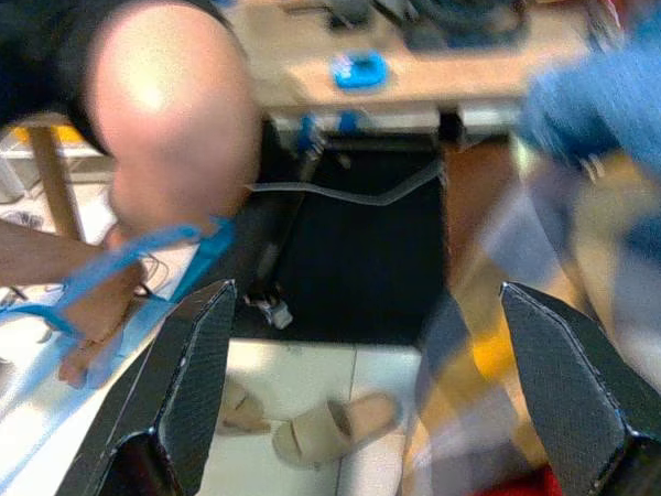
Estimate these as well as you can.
Compute the depth of the point at 122,439 in camera coordinates. Give it in mm. No need to be exact. 66 mm
Tell me if the point at 615,487 is beyond 50 mm from the camera. Yep
Say which is nearer to the lens: the point at 442,30 or the point at 538,364. The point at 538,364
Is the point at 203,433 at less than 44 mm from the camera? Nope
What's the as-the-crow-flies distance from the point at 538,364 to the point at 615,487 in mm? No need to be exact. 26 mm
What is the depth value of the point at 350,376 in mm? No need to be exact. 1055 mm
please estimate depth for the point at 419,36
Give it in mm. No need to be exact. 568 mm
